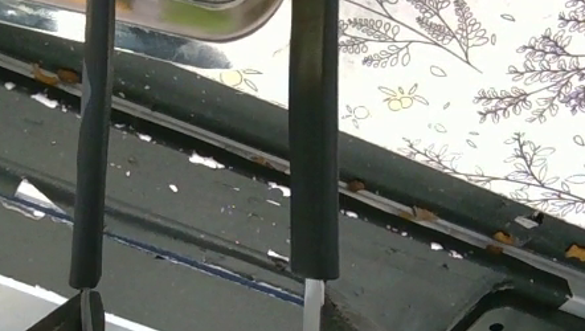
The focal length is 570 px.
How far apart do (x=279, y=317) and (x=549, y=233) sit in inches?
5.21

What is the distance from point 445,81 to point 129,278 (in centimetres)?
17.7

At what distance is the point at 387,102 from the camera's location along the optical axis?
0.228 metres

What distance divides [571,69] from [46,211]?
22.7 cm

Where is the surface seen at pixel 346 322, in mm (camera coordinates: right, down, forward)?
(11, 31, 114)

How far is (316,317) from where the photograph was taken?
135mm

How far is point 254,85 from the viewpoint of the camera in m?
0.227

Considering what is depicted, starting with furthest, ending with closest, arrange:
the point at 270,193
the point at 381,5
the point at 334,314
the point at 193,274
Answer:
the point at 193,274
the point at 270,193
the point at 381,5
the point at 334,314

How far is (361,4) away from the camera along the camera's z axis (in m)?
0.209

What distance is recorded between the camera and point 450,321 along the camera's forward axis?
287mm

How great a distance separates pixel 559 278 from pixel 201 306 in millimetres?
172

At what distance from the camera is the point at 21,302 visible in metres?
0.305

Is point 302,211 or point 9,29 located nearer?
point 302,211

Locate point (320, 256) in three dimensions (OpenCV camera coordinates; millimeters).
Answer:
(6, 21, 132)

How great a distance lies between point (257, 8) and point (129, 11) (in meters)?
0.046

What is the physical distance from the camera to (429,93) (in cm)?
22.5

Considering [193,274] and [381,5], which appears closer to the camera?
[381,5]

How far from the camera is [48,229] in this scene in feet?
0.894

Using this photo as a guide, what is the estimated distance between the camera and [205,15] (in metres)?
0.211

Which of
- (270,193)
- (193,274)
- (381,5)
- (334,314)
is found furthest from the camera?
(193,274)

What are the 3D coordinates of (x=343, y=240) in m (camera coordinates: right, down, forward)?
(0.022, 0.035, 0.266)

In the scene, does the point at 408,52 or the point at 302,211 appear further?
the point at 408,52
